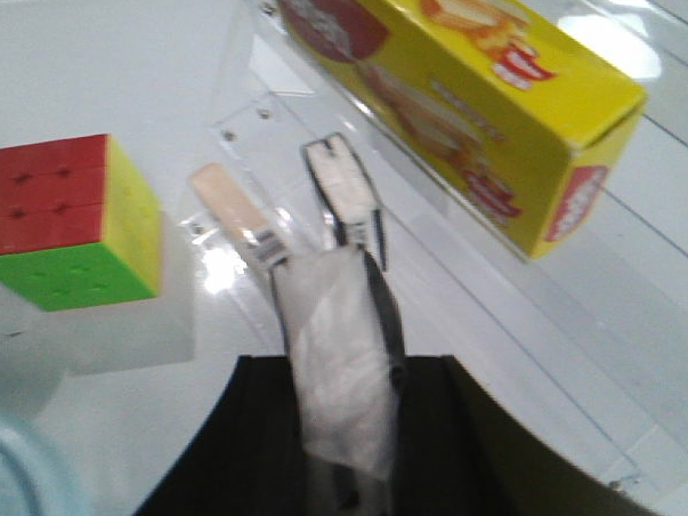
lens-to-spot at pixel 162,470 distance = 0.38 m.
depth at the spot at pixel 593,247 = 0.43 m.
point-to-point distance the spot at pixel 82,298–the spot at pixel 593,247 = 0.38 m.
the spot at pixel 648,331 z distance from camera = 0.40 m.
